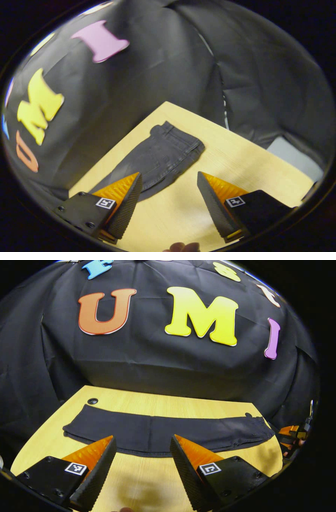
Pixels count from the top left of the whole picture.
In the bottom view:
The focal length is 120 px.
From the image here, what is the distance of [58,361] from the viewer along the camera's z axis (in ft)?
1.69

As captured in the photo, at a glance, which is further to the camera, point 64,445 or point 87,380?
point 87,380

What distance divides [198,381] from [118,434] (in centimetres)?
46.6

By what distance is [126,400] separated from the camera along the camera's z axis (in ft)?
1.84

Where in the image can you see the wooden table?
[147, 485]

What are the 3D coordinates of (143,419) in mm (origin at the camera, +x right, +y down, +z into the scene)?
(-94, 150, 446)

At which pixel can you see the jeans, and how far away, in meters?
(166, 433), 0.402 meters

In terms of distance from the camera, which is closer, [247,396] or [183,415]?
[183,415]

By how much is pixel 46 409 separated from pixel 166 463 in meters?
0.87

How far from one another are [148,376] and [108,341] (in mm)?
289

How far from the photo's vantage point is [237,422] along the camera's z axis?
1.564 feet

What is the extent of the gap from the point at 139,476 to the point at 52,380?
2.718 ft

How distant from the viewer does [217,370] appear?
0.58 meters

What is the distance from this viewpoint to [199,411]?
56.6 cm

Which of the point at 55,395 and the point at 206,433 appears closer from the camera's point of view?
the point at 206,433

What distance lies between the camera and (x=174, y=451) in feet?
0.41

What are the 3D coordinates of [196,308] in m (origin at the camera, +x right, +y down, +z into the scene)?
(0.151, -0.395, 0.429)

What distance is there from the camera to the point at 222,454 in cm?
33.8

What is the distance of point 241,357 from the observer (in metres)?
0.55
